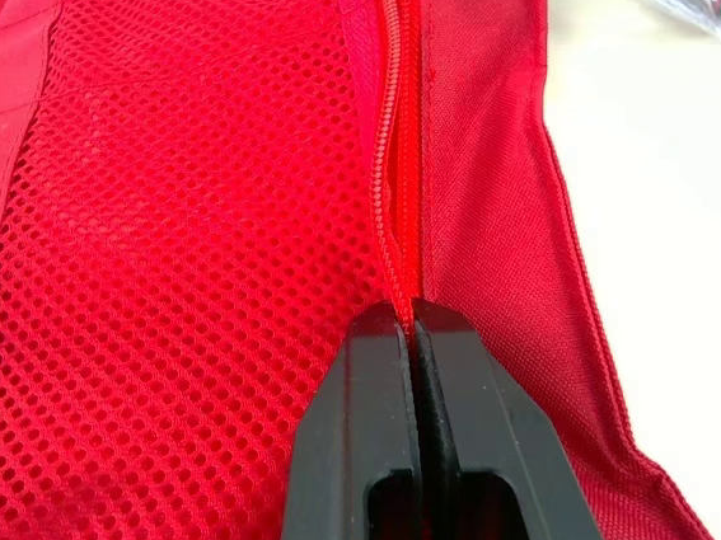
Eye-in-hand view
1. Any idea how far the point at (37, 222) is from the point at (430, 309) in inches? Roughly is fine. Reply in plain English.
It's about 4 inches.
2. the point at (242, 259) further than 2.8 inches from cam
True or false?
True.
3. how far away is the point at (165, 522) from the point at (448, 403)
[inches] Roughly is fine. Reply in plain English.
2 inches or so.
4. What's the z-distance of the point at (430, 309) from the camera in inches? Roughly is fine. Reply in plain English.
Close to 3 inches.
5. Tell me which of the point at (448, 403) and the point at (37, 222) is more distant from the lens. Reply in plain English.
The point at (37, 222) is farther.
6. Quick one: depth of the point at (165, 522) in inches? Roughly is fine. Reply in plain English.
Estimated at 3 inches.
7. The point at (209, 442) and the point at (141, 334): distance in inches? Roughly is fine. Reply in plain English.
Approximately 1 inch.
8. In this picture, how far from the camera is the point at (209, 442) in inches? Roughly is fine. Reply in plain English.
Roughly 4 inches from the viewpoint.
